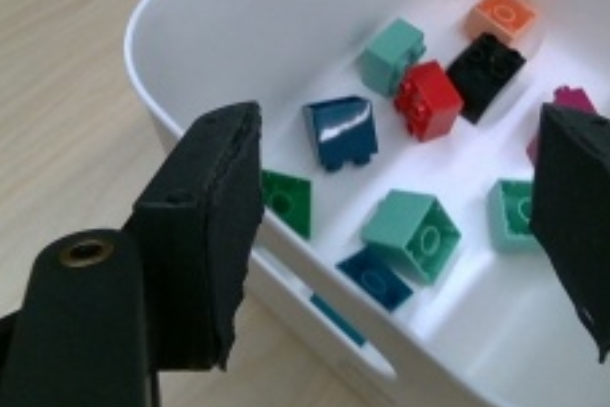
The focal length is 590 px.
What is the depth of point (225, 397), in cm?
25.8
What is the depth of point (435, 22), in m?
0.376
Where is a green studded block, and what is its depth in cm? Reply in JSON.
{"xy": [411, 233], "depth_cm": 26.7}
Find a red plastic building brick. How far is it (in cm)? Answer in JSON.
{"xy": [427, 101], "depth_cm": 30.8}
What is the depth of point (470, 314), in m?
0.284
